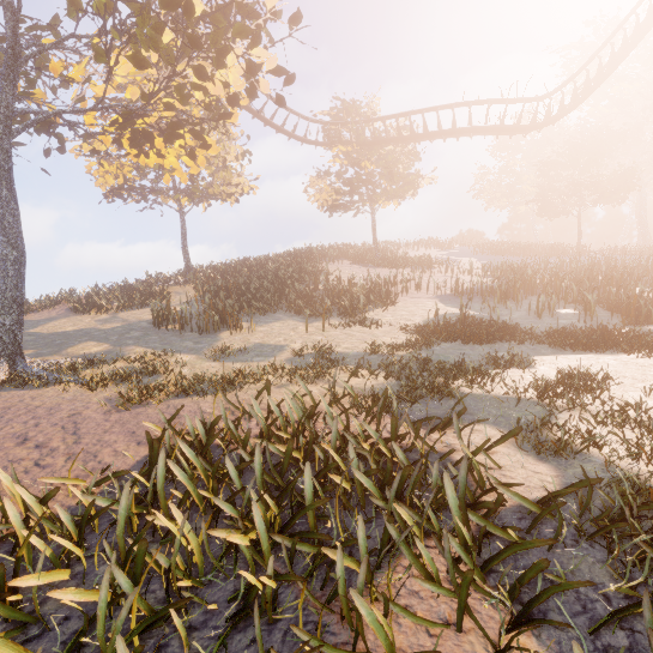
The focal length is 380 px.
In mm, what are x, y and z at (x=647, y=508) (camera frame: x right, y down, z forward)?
(3196, 1830, 3844)

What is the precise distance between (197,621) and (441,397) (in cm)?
592

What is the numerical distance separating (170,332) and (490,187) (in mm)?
51744

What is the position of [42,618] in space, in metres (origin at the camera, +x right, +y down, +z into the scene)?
(-2.15, 2.22, 2.71)

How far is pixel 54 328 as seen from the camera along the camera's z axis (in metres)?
16.9

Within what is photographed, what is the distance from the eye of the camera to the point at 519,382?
28.3ft

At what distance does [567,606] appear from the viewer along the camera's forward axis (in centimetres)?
303

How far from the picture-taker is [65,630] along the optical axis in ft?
9.12

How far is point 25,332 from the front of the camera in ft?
53.6

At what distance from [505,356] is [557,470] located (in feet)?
20.0

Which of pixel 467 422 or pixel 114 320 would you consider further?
pixel 114 320

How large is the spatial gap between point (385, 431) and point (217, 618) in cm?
403

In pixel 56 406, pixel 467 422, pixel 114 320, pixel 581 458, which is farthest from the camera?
pixel 114 320

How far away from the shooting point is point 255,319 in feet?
56.5

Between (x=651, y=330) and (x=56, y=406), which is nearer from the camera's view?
(x=56, y=406)

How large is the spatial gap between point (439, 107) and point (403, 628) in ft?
89.1

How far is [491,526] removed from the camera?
12.0ft

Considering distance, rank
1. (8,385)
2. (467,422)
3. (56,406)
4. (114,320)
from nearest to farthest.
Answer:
(467,422) < (56,406) < (8,385) < (114,320)

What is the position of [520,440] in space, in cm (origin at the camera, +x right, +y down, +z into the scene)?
(292, 174, 581)

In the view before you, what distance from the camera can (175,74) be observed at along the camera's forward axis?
1187cm

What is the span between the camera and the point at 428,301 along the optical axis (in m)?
19.0

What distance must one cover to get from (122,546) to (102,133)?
1649 cm

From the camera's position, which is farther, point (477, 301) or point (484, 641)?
point (477, 301)
